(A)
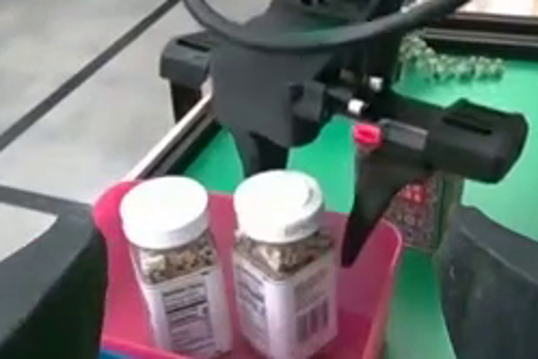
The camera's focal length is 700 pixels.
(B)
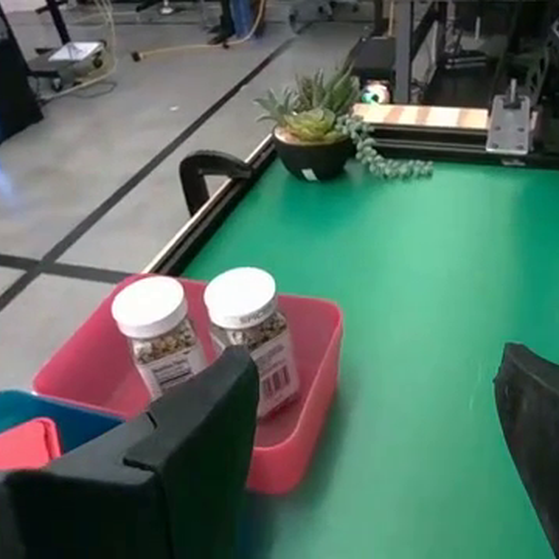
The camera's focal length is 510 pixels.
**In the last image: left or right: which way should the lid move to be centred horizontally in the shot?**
Right.

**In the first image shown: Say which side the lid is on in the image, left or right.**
Left.

